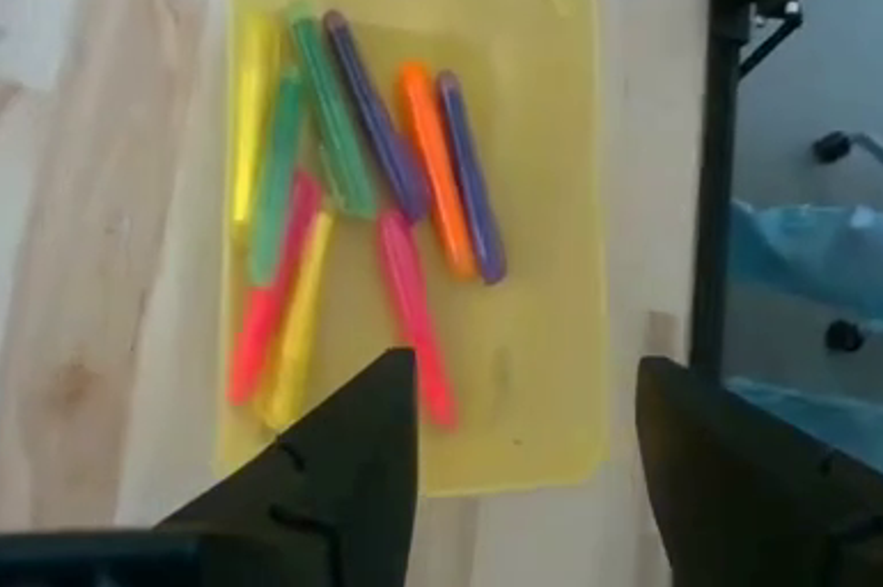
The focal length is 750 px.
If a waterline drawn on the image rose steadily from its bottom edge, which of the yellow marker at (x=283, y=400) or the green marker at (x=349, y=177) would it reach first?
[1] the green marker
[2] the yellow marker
[2] the yellow marker
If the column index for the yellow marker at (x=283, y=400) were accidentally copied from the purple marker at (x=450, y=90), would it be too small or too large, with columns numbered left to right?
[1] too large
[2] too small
[1] too large
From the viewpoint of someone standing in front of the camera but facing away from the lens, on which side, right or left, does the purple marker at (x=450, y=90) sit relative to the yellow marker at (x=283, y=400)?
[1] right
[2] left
[1] right
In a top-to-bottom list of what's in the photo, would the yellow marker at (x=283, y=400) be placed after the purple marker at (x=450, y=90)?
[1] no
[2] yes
[2] yes
